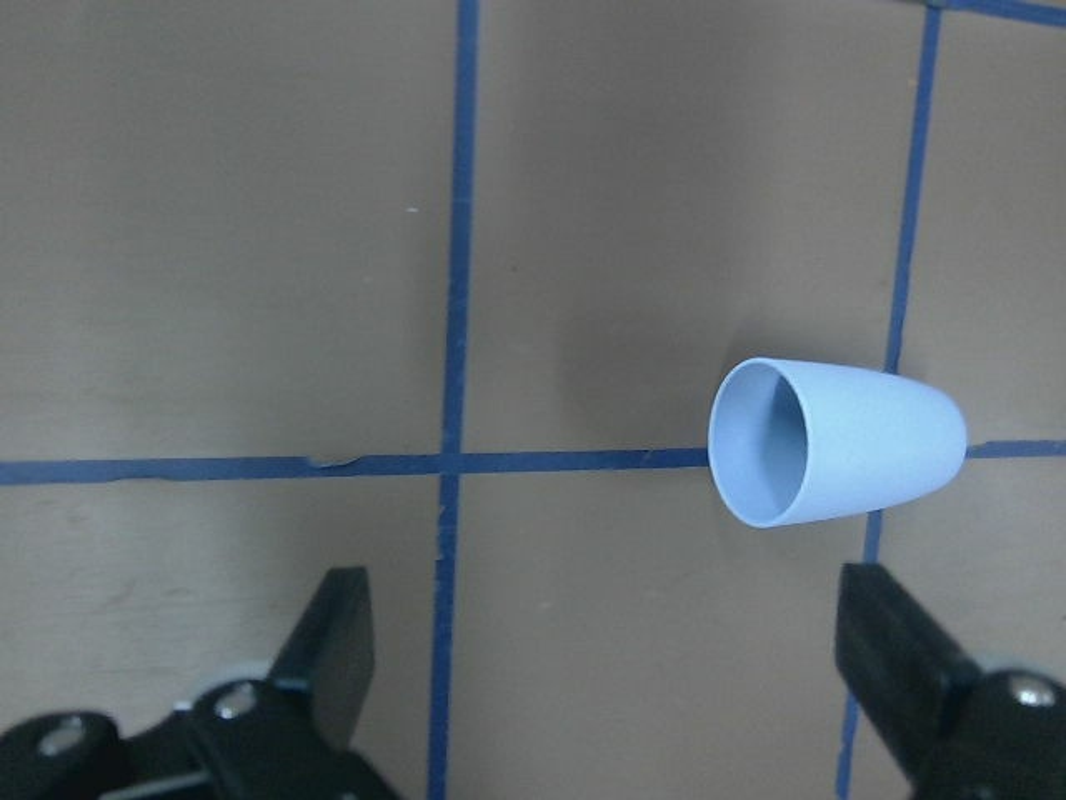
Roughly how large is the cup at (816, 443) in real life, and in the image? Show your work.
Real size ≈ 12.2 cm
Endpoints: (708, 443), (965, 443)
Apparent size = 965 - 708 = 257 px
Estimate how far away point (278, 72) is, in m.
0.327
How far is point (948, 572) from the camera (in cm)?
45.7
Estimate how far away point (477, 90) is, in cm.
34.9
